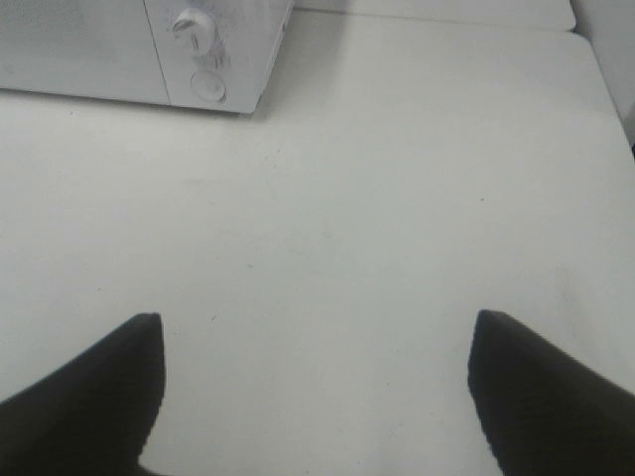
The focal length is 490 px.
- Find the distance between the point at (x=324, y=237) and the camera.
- About 44.9 cm from the camera.
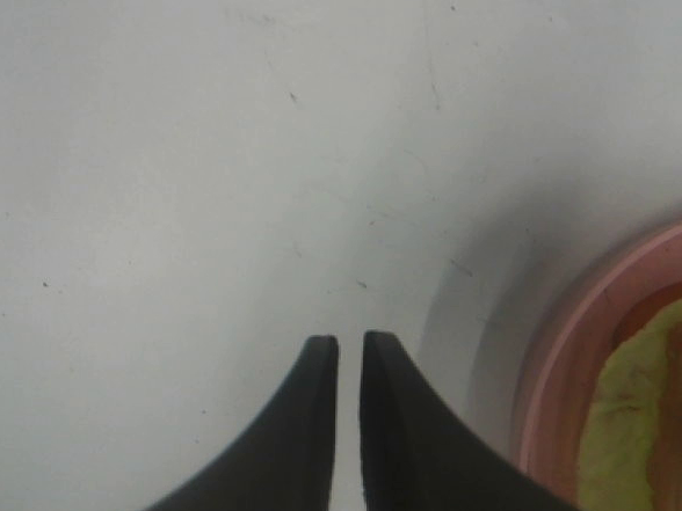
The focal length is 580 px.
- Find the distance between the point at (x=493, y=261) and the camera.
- About 24.3 cm from the camera.
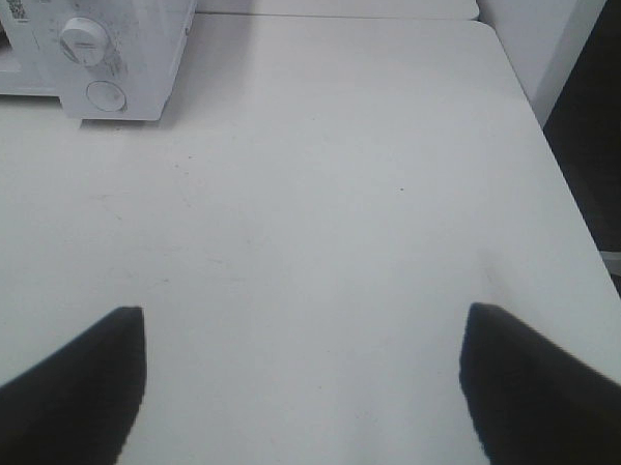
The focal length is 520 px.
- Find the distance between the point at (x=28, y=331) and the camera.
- About 38.8 cm from the camera.
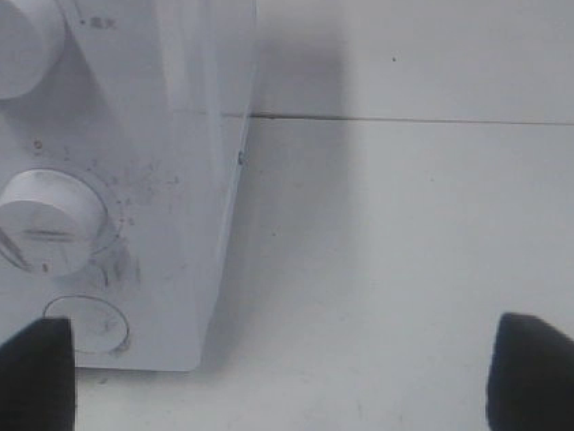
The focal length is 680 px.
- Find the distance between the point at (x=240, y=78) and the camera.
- About 41.4 cm from the camera.
